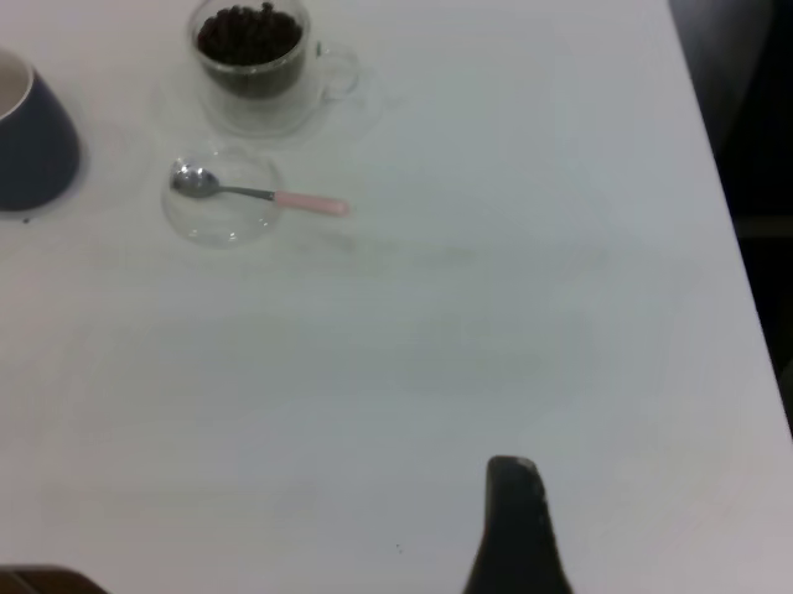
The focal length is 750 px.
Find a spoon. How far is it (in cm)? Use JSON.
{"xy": [193, 182], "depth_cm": 55.7}
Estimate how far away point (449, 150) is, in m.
0.582
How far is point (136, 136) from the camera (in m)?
0.583
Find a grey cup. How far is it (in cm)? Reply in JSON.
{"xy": [40, 145], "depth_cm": 50.9}
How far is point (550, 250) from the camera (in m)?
0.539
